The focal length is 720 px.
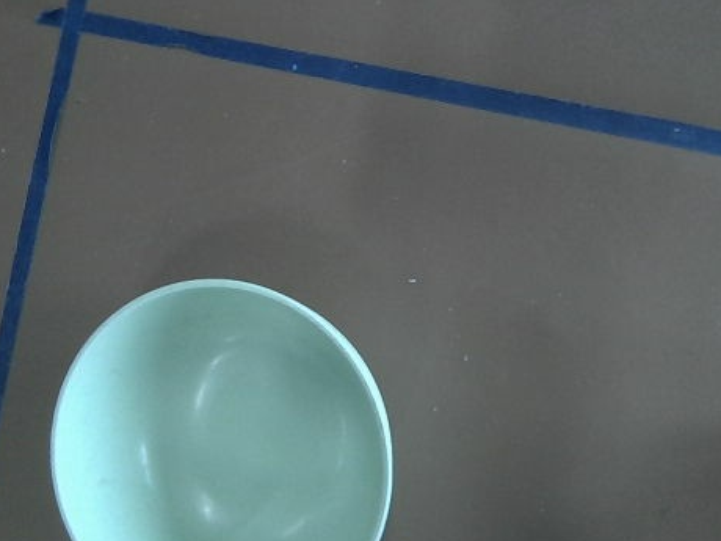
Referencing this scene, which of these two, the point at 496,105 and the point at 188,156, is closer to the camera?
the point at 496,105

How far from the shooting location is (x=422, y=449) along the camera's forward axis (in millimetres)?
313

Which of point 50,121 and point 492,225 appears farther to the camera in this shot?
point 50,121

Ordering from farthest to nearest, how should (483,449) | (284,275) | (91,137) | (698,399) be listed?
(91,137) → (284,275) → (483,449) → (698,399)

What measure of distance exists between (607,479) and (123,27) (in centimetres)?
29.5

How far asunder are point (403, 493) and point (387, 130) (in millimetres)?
157

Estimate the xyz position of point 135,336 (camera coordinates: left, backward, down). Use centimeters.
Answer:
(9.0, -29.8, 2.6)

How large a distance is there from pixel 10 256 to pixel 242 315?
0.133m

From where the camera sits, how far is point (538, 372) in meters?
0.300

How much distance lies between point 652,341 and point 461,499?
10.5 centimetres

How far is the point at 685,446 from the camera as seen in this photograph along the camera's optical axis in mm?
286

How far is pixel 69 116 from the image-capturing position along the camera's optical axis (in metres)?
0.352

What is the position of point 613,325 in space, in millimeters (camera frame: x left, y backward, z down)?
(-104, -292, 23)

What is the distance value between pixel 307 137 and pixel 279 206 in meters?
0.033

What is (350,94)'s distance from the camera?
317 mm

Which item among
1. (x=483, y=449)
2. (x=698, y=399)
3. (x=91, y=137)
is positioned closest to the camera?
(x=698, y=399)

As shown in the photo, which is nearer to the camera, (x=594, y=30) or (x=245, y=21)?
(x=594, y=30)

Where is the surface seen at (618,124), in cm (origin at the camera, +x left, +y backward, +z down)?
(-10.5, -28.9, -6.0)

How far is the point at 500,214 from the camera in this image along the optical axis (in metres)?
0.302

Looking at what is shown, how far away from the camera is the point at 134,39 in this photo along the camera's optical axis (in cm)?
34.2

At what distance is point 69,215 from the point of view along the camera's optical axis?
353mm

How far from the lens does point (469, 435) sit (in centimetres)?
30.8

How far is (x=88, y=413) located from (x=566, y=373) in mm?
196
